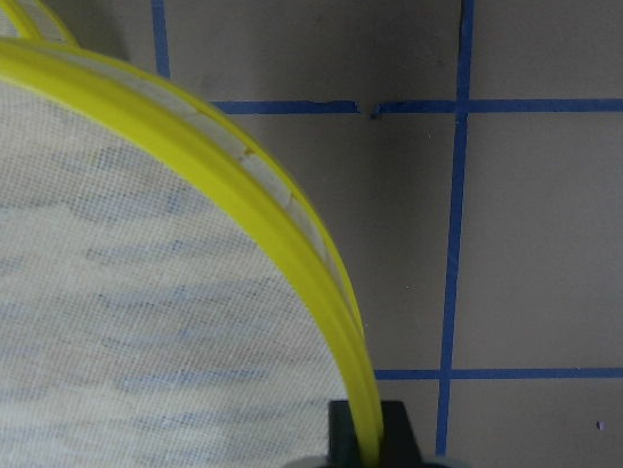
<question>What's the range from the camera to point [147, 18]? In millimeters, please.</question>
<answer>I'd estimate 410 millimeters.</answer>
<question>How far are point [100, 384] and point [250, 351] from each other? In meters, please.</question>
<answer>Around 0.047 meters.</answer>
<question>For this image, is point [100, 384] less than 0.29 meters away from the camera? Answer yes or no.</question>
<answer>Yes</answer>
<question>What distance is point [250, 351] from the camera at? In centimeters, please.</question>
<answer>About 16.1 centimeters.</answer>
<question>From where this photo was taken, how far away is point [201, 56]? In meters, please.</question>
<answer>It's roughly 0.416 meters from the lens.</answer>
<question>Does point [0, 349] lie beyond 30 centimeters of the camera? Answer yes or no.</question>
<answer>No</answer>
